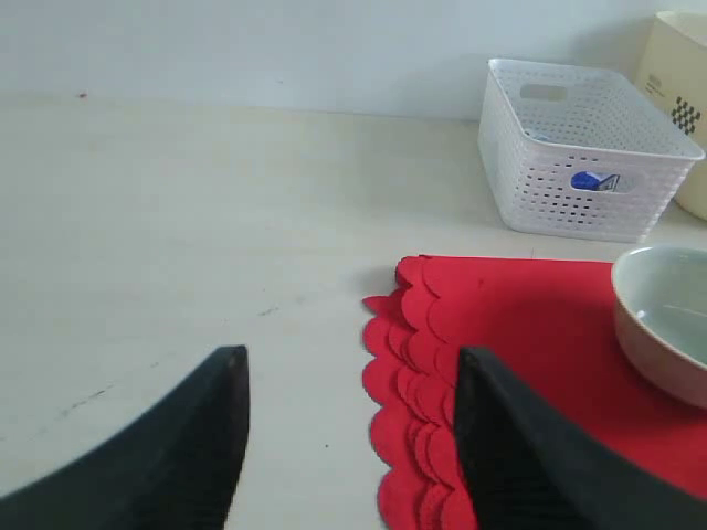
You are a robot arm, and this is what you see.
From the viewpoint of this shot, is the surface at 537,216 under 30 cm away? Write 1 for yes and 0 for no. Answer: 0
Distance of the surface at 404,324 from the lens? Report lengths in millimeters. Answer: Its depth is about 376 mm.
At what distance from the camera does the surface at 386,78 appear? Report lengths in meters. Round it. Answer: It's about 0.64 m away.
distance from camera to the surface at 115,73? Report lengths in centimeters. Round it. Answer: That's 63 cm.
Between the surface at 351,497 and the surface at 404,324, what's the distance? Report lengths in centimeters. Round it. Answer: Roughly 13 cm in a straight line.
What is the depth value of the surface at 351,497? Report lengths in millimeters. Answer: Estimated at 277 mm.
